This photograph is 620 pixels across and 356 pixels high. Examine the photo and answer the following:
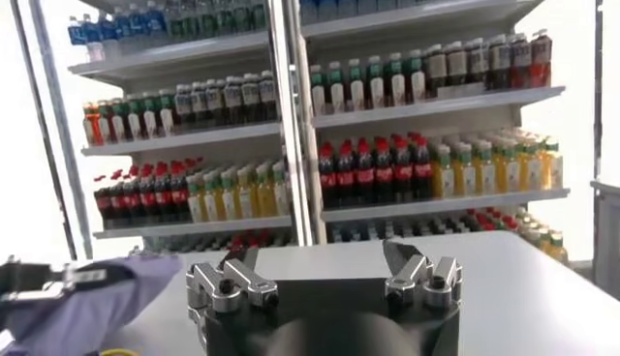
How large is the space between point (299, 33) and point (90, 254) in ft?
6.626

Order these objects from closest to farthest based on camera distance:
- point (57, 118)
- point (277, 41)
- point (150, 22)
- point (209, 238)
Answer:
point (277, 41) < point (150, 22) < point (209, 238) < point (57, 118)

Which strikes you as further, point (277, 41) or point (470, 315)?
point (277, 41)

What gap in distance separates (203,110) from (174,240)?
648 mm

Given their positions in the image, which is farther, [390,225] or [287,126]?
[390,225]

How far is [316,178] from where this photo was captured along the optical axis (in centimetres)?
122.7

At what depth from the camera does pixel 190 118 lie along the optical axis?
1300 mm

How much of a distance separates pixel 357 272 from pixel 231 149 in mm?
1170

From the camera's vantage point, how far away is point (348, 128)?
148.3 centimetres

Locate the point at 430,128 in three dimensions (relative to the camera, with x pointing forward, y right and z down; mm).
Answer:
(1463, 535, -245)

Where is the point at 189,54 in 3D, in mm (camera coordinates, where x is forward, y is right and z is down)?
(1245, -484, -496)

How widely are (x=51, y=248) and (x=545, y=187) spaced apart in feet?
9.267

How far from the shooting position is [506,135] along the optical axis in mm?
1244

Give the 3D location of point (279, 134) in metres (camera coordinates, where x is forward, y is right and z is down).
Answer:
(1.530, -0.161, -0.223)

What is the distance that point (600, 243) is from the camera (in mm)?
978

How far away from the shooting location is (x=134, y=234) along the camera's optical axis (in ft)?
4.393

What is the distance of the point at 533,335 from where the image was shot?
0.356m

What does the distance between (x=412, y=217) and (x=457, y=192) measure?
0.278 meters

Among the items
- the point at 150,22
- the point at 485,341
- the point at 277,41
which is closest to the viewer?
the point at 485,341

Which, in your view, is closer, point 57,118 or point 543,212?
point 543,212

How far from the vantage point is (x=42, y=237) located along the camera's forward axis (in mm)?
2151

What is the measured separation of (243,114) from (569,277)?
1.120m

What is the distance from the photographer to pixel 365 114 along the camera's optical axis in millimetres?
1159
